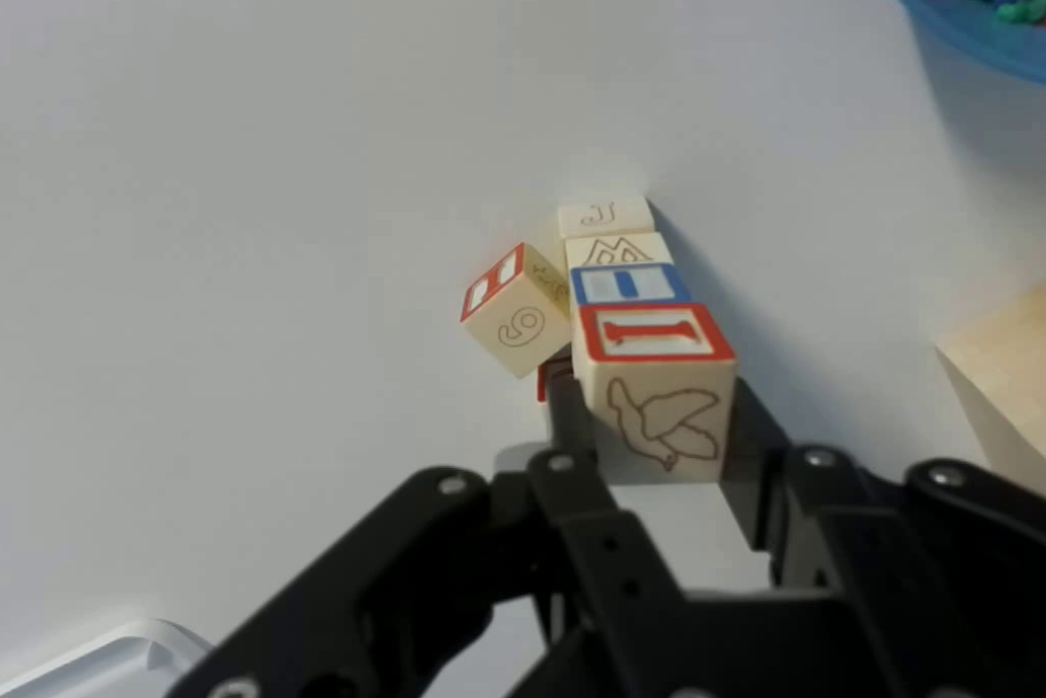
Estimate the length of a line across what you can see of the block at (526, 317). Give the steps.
Physical size ≈ 3.7 cm
Opposite edges: (487, 272), (556, 351)
Apparent size = √((556 - 487)² + (351 - 272)²) = 105 px
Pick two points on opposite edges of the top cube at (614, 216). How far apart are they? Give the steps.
Physical size ≈ 2.9 cm
Opposite edges: (559, 222), (650, 213)
Apparent size = √((650 - 559)² + (222 - 213)²) = 91 px
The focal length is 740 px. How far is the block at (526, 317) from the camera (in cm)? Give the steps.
Distance = focal length · physical size / apparent size = 740 · 3.7 / 105 = 26.1 cm
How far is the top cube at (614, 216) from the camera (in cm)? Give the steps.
Distance = focal length · physical size / apparent size = 740 · 2.9 / 91 = 23.6 cm
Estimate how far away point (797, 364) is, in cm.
28.8
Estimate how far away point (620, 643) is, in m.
0.08
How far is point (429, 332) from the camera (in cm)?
28.5
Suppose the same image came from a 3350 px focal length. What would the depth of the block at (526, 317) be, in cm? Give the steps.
Distance = focal length · physical size / apparent size = 3350 · 3.7 / 105 = 118.0 cm
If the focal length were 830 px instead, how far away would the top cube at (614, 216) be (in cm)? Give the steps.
Distance = focal length · physical size / apparent size = 830 · 2.9 / 91 = 26.5 cm
